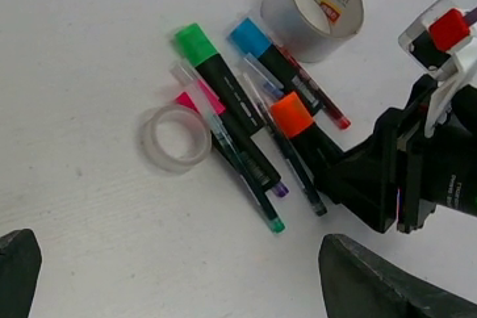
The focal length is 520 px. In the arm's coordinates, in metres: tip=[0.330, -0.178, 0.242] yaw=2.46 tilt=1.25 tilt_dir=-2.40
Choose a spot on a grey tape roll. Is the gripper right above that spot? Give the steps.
Grey tape roll: at (297, 17)
Where the gripper would land: (47, 311)
Offset right in the image ≈ 0.176 m
Offset up in the image ≈ 0.251 m
Image right, in the arm's axes = (cos(yaw), sin(yaw)) = (cos(2.46), sin(2.46)) = (-0.777, 0.630)
Image up, in the arm's axes = (-sin(yaw), cos(yaw)) = (-0.630, -0.777)
Move = offset right × image right + offset up × image up = 0.176 × (-0.777, 0.630) + 0.251 × (-0.630, -0.777) = (-0.295, -0.084) m
Goal = tip + move = (0.330, -0.178) + (-0.295, -0.084) = (0.035, -0.262) m
Distance to move = √((-0.295)² + (-0.084)²) = 0.307 m
Lined up (within 0.02 m)? 0.307 ≥ 0.02, so no
